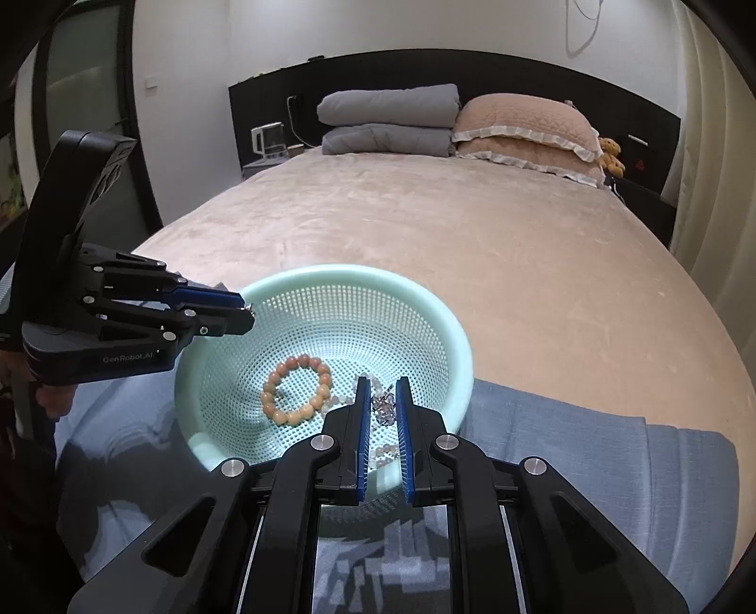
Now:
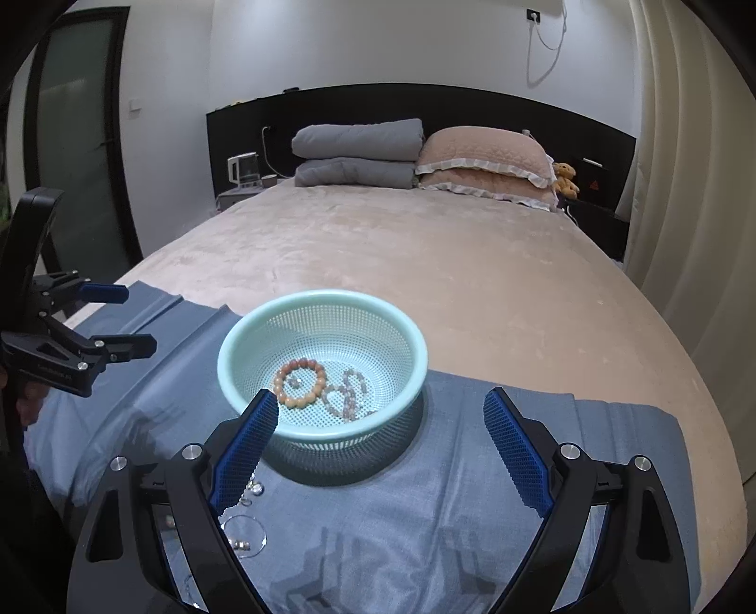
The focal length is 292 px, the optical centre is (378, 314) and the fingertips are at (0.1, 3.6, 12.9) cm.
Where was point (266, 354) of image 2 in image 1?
[257, 347]
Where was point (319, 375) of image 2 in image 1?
[322, 379]
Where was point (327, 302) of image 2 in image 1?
[341, 281]
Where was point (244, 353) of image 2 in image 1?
[229, 346]
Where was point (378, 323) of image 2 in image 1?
[403, 312]
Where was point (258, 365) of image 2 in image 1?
[245, 362]
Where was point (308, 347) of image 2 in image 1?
[312, 339]
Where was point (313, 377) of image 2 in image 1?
[314, 382]
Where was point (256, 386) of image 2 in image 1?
[240, 391]
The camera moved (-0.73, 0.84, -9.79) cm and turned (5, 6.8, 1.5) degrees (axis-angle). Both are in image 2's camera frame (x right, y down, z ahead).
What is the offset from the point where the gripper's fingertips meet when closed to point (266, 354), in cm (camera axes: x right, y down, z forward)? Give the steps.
Match in image 1: (257, 347)
Lens distortion: small
Without the rotation = (257, 347) rotated by (-5, -6.8, -1.5) degrees = (213, 380)
Parallax in x = 213 - 266 = -53 px
Pixels from centre = 213 - 378 = -165 px
Depth = (focal length · move right - pixels from centre · move ahead) / parallax = (292 · (-0.73) - (-165) · (-9.79)) / (-53) = (-213.16 - 1615.35) / (-53) = -1828.51 / (-53) = 34.5 cm
Right of the camera ≈ -13.9 cm
Down from the camera ≈ 5.0 cm
Offset = (right, down, depth) - fingertips = (-13.9, 5.0, 34.5) - (0.1, 3.6, 12.9) = (-14.0, 1.4, 21.6) cm
Is that point where the fingertips would close? no
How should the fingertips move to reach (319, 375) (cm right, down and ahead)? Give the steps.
Match in image 1: (322, 379)
Lens distortion: small
Without the rotation = (322, 379) rotated by (-5, -6.8, -1.5) degrees = (285, 411)
Parallax in y = 411 - 375 = 36 px
Pixels from centre = 411 - 314 = 97 px
Depth = (focal length · move down - pixels from centre · move ahead) / parallax = (292 · 0.84 - 97 · (-9.79)) / 36 = (245.28 - (-949.63)) / 36 = 1194.91 / 36 = 33.2 cm
Right of the camera ≈ -6.9 cm
Down from the camera ≈ 7.1 cm
Offset = (right, down, depth) - fingertips = (-6.9, 7.1, 33.2) - (0.1, 3.6, 12.9) = (-7.0, 3.5, 20.3) cm
Is that point where the fingertips would close? no
